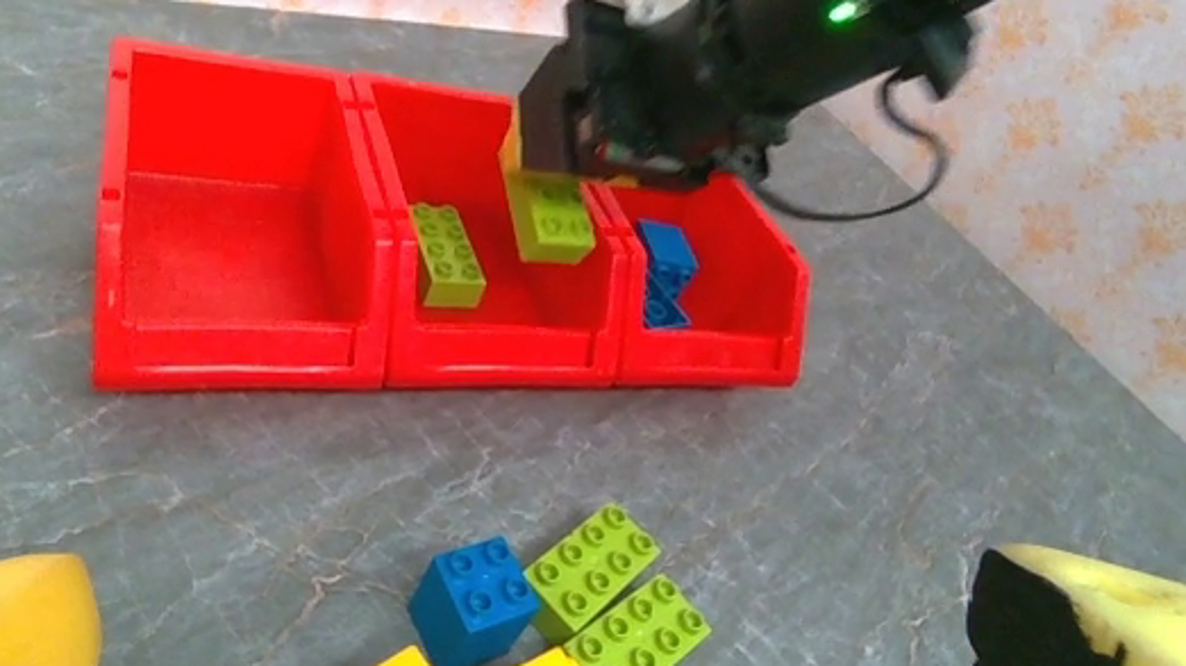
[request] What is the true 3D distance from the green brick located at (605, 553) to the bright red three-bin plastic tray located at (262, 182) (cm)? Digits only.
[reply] 28.2
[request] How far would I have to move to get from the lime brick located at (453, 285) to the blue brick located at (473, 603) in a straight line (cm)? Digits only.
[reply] 19.5
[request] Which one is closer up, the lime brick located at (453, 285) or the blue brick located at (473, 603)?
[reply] blue brick
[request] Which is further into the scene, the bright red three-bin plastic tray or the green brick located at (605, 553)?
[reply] bright red three-bin plastic tray
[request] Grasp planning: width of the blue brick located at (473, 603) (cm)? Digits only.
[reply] 4.7
